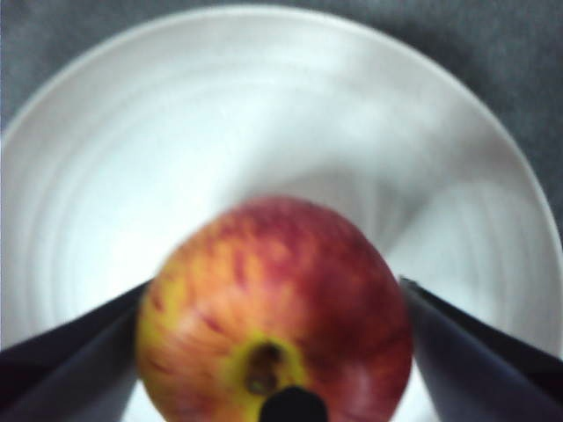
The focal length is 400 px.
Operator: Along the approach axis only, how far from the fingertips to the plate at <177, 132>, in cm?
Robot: Approximately 2.4 centimetres
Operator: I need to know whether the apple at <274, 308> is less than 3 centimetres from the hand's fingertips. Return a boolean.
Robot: False
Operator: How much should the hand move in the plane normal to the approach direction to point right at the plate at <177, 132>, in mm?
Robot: Left by 39 millimetres, up by 48 millimetres
